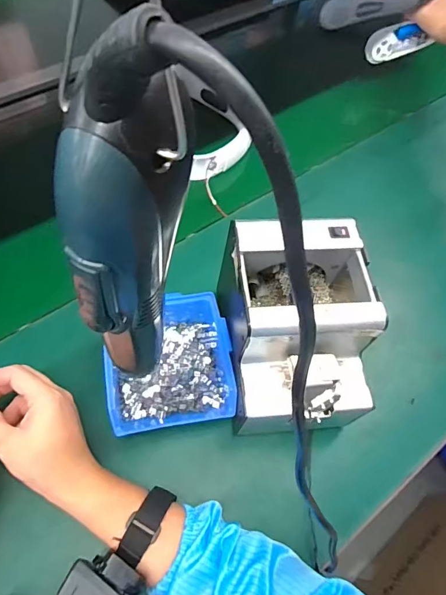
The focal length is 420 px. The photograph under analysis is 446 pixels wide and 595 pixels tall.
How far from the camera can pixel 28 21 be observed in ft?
3.403

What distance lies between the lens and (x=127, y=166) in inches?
4.15

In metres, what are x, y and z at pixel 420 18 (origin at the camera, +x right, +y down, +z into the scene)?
(0.332, -0.469, 0.722)

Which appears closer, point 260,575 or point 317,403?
point 260,575

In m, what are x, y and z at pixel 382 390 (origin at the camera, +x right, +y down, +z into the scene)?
(0.186, 0.108, 0.489)

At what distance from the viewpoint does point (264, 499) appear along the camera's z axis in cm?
42.0

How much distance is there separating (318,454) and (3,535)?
32.1 cm

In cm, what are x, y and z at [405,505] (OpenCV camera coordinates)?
(47.7, 54.6, 109.5)

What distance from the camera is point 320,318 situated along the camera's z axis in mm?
364

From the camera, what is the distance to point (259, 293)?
47.7 centimetres

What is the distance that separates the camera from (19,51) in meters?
1.058

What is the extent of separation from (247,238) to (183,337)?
0.483 feet

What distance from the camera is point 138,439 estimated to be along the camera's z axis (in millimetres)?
424

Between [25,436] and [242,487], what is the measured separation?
217 millimetres

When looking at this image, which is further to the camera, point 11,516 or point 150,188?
point 11,516

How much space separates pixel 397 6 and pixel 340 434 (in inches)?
34.74

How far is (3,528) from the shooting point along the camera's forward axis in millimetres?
380

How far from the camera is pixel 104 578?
0.314 meters

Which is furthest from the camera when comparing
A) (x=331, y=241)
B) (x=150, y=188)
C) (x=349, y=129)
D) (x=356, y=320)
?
(x=349, y=129)

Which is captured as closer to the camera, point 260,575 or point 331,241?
point 260,575

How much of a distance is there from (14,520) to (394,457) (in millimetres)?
393

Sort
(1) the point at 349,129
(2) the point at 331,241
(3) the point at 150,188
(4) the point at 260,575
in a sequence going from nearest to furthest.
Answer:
(3) the point at 150,188 → (4) the point at 260,575 → (2) the point at 331,241 → (1) the point at 349,129

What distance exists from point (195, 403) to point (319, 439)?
141 millimetres
